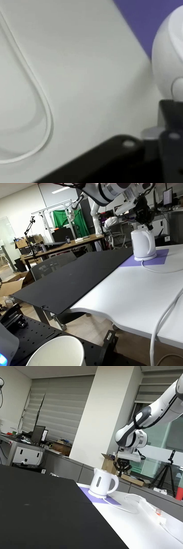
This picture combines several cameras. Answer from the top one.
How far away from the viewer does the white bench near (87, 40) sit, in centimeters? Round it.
around 36 cm
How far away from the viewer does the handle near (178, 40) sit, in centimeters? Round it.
around 20 cm
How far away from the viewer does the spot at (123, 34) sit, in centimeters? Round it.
around 34 cm
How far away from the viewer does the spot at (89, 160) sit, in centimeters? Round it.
around 11 cm
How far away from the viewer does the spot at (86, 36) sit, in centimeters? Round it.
around 35 cm
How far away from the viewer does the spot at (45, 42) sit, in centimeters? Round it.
around 37 cm
